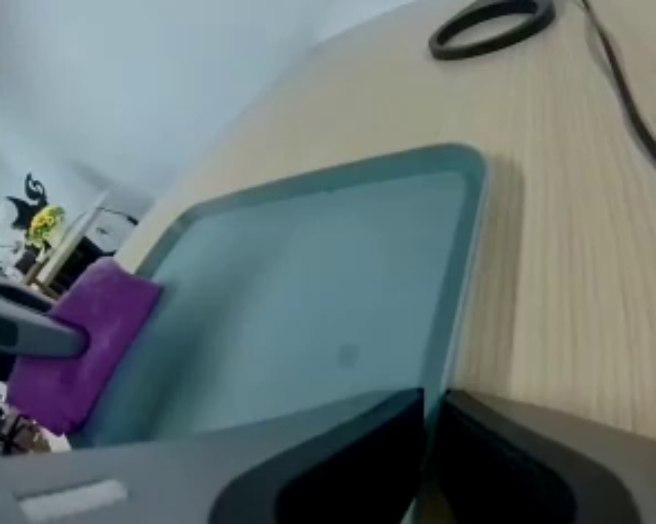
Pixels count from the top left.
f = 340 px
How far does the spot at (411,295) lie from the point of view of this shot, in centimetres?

It's roughly 13.9 cm from the lens.

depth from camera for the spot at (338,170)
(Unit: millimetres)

Maybe 223 mm.

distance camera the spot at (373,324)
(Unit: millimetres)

About 143 mm.

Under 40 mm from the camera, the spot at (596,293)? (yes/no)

no

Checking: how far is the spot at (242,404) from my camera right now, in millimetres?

166 mm from the camera.

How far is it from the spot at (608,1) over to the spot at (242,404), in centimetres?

Straight line: 42.9 cm.

